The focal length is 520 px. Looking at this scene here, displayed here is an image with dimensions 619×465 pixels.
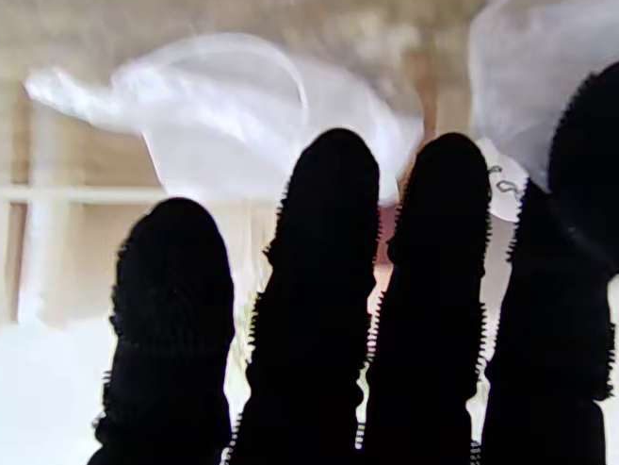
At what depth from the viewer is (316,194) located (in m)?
0.094

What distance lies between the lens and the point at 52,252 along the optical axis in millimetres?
685

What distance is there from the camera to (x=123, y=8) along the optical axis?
0.126 m

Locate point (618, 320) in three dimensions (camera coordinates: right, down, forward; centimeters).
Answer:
(31.5, 8.9, 48.1)

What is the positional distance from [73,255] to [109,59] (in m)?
0.566

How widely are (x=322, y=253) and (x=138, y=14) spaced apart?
7.7 cm

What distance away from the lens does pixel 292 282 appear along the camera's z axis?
0.093 m

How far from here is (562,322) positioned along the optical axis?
9.4 centimetres

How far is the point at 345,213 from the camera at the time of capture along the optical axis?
0.093m

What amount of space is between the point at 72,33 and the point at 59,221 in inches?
23.37

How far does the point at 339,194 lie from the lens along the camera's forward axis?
93mm

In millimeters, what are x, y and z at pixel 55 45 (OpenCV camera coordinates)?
(-67, -50, 153)

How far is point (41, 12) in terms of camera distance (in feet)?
0.436

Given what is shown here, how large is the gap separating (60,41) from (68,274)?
578 mm

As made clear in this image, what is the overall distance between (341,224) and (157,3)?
2.73 inches

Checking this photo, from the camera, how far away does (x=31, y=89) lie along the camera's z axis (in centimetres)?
19.7

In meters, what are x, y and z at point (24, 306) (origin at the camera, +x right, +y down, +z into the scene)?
(-0.343, 0.091, 0.691)

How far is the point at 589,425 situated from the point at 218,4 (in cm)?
11.7
